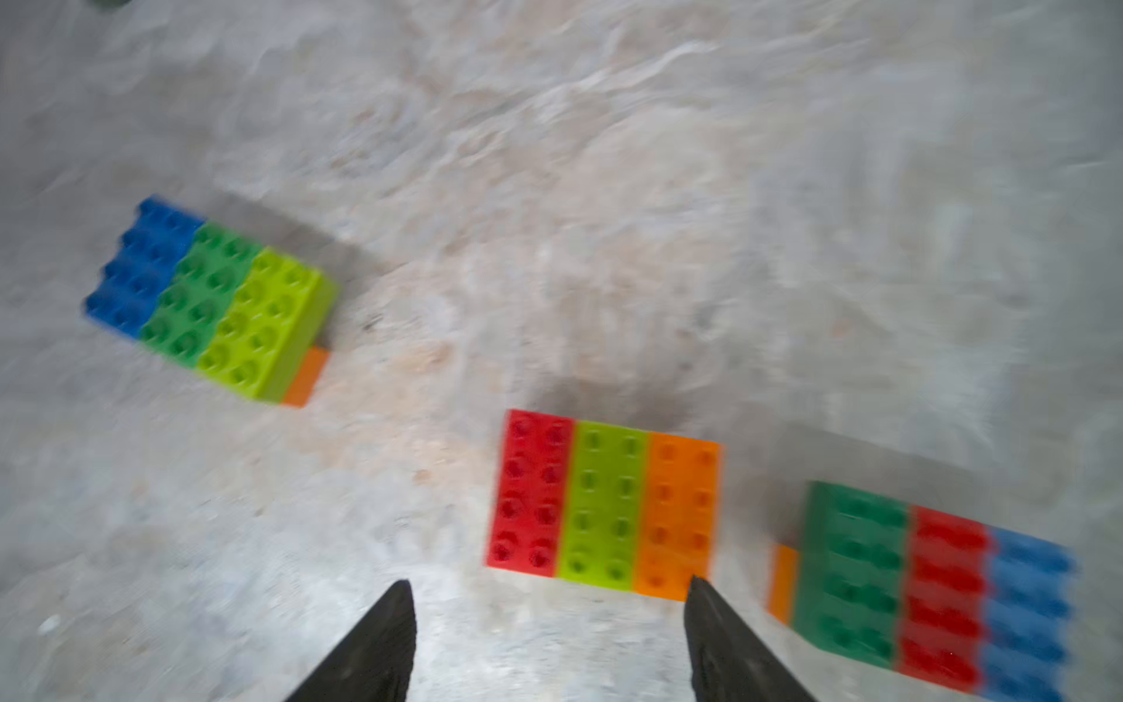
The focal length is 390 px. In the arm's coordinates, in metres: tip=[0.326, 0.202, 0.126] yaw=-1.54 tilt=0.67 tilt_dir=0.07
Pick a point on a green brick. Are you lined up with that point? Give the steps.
Green brick: at (610, 449)
Where the gripper would land, going straight down: (553, 535)
Gap right in the picture ≈ 0.025 m
Gap up in the picture ≈ 0.034 m
Picture right, in the arm's axes = (cos(yaw), sin(yaw)) = (cos(-1.54), sin(-1.54)) = (0.031, -1.000)
Picture up, in the arm's axes = (-sin(yaw), cos(yaw)) = (1.000, 0.031)
Move = gap right · picture right + gap up · picture up = 0.025 · (0.031, -1.000) + 0.034 · (1.000, 0.031) = (0.035, -0.024) m
New position = tip + move = (0.326, 0.202) + (0.035, -0.024) = (0.361, 0.178) m
Length of the move = √(0.035² + (-0.024)²) = 0.042 m
Lined up (within 0.02 m)? 0.042 ≥ 0.02, so no
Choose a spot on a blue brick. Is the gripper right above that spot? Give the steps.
Blue brick: at (158, 240)
Where the gripper would land, going straight down: (553, 535)
Gap right in the picture ≈ -0.207 m
Gap up in the picture ≈ 0.134 m
Picture right, in the arm's axes = (cos(yaw), sin(yaw)) = (cos(-1.54), sin(-1.54)) = (0.031, -1.000)
Picture up, in the arm's axes = (-sin(yaw), cos(yaw)) = (1.000, 0.031)
Move = gap right · picture right + gap up · picture up = -0.207 · (0.031, -1.000) + 0.134 · (1.000, 0.031) = (0.128, 0.211) m
New position = tip + move = (0.326, 0.202) + (0.128, 0.211) = (0.454, 0.413) m
Length of the move = √(0.128² + 0.211²) = 0.247 m
Lined up (within 0.02 m)? 0.247 ≥ 0.02, so no
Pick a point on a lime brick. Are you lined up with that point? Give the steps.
Lime brick: at (251, 359)
Where the gripper would land, going straight down: (553, 535)
Gap right in the picture ≈ -0.145 m
Gap up in the picture ≈ 0.073 m
Picture right, in the arm's axes = (cos(yaw), sin(yaw)) = (cos(-1.54), sin(-1.54)) = (0.031, -1.000)
Picture up, in the arm's axes = (-sin(yaw), cos(yaw)) = (1.000, 0.031)
Move = gap right · picture right + gap up · picture up = -0.145 · (0.031, -1.000) + 0.073 · (1.000, 0.031) = (0.069, 0.147) m
New position = tip + move = (0.326, 0.202) + (0.069, 0.147) = (0.395, 0.349) m
Length of the move = √(0.069² + 0.147²) = 0.162 m
Lined up (within 0.02 m)? 0.162 ≥ 0.02, so no
